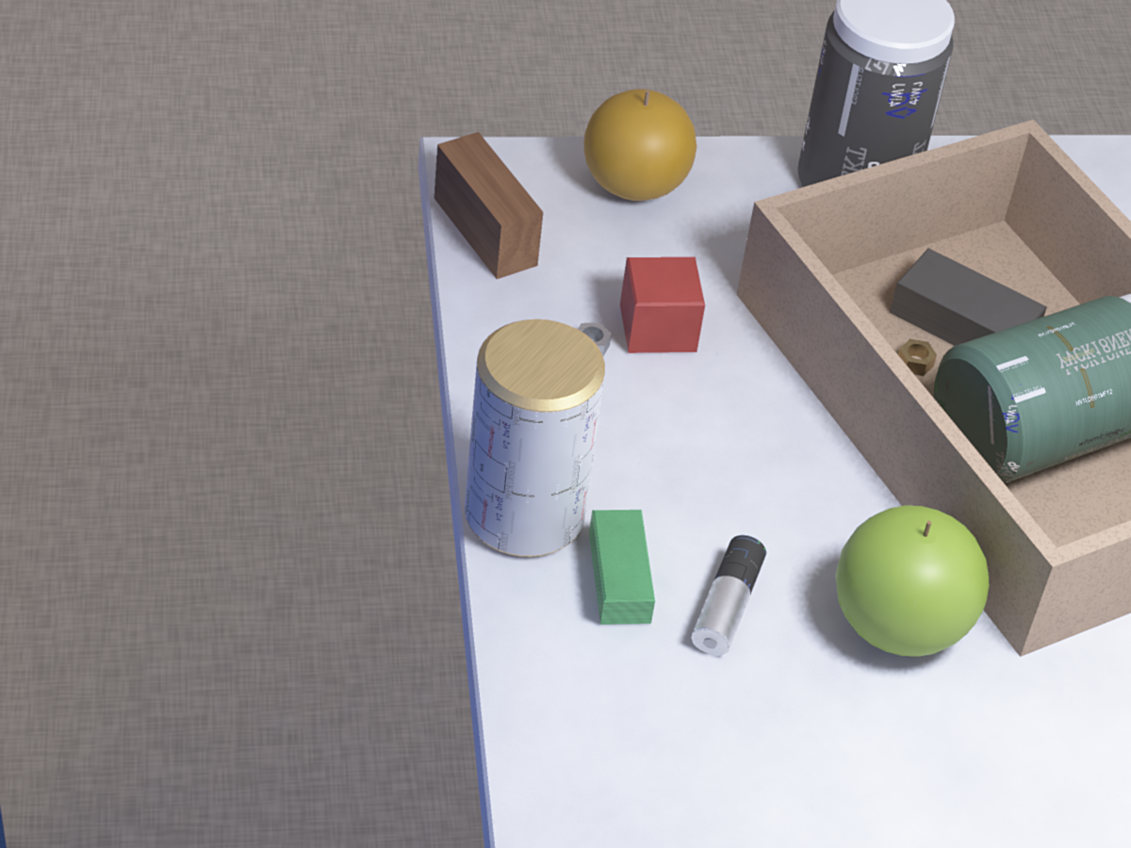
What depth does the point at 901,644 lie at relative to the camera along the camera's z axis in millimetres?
1247

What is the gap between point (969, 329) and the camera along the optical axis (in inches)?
56.19

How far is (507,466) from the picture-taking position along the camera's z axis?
4.112 ft

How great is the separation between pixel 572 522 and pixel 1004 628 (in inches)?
9.35

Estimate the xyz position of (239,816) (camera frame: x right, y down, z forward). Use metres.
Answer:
(-0.287, 0.346, 2.139)

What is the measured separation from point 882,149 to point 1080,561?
1.104ft

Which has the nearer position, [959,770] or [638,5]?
[959,770]

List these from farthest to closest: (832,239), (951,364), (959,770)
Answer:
(832,239), (951,364), (959,770)

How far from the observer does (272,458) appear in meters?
2.432

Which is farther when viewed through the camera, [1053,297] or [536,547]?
[1053,297]

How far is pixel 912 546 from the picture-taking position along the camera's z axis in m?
1.239

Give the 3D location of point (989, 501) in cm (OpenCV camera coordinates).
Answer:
(22.2, 4.1, 127.1)

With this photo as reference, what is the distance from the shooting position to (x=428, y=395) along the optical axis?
251.0cm

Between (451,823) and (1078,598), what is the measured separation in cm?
99.0

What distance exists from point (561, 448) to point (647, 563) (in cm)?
8.6

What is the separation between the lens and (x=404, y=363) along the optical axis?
2.539 metres

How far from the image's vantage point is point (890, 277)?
148.0cm

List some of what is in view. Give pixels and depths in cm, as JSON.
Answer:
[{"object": "block", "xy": [621, 567], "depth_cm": 127.9}, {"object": "battery", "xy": [729, 595], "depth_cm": 127.3}]
